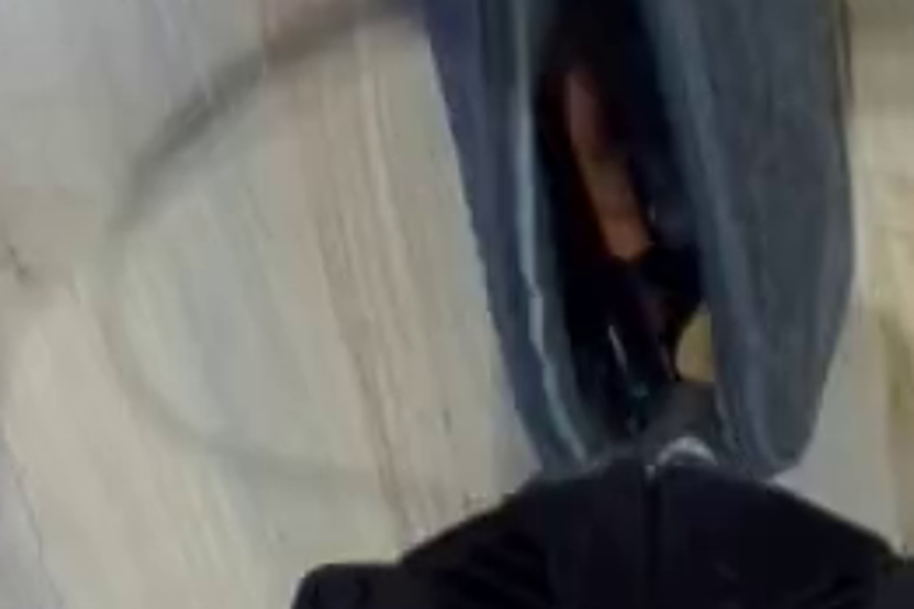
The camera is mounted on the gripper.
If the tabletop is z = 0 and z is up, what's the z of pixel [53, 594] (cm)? ~0.0 cm
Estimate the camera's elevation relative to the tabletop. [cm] ~31.6 cm
